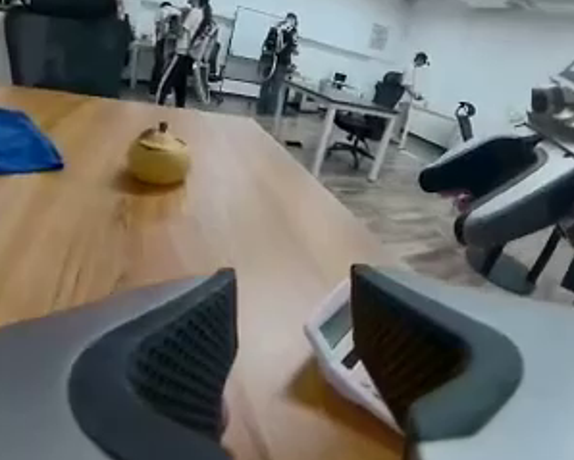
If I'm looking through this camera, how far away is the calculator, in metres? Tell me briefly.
Approximately 0.237 meters.
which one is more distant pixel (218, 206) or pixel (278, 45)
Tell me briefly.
pixel (278, 45)
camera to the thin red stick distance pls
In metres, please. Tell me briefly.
I can't spot any thin red stick.
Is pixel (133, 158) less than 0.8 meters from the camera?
yes
